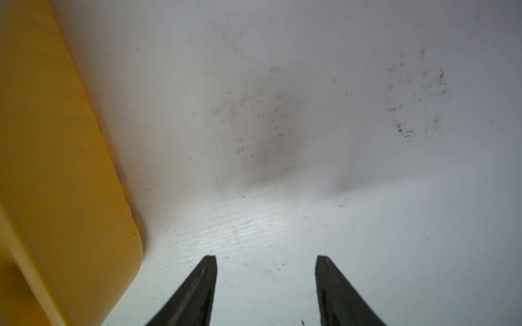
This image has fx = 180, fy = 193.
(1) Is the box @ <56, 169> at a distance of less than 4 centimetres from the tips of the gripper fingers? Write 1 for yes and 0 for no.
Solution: 0
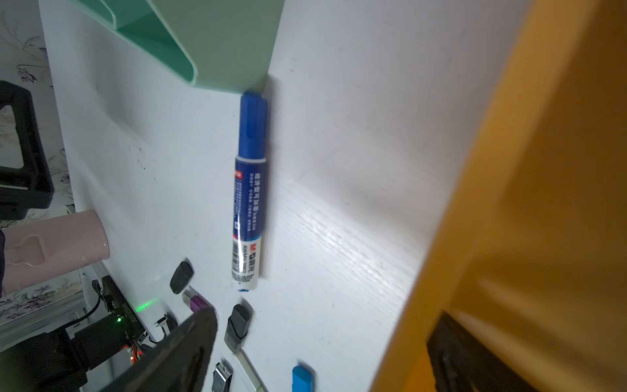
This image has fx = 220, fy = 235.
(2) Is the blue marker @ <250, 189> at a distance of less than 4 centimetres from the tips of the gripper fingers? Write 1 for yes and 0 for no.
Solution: 0
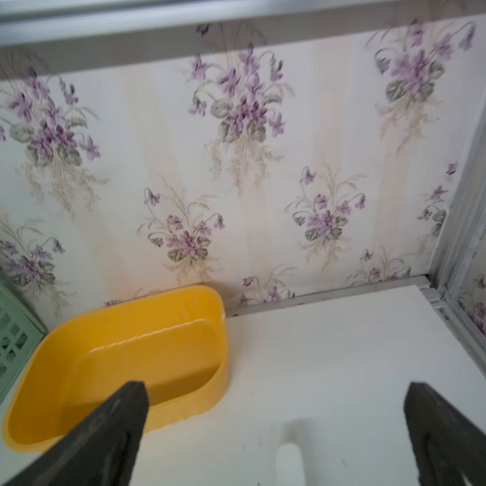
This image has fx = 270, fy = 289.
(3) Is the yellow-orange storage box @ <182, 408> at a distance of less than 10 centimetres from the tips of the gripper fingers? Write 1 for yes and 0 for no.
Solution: 0
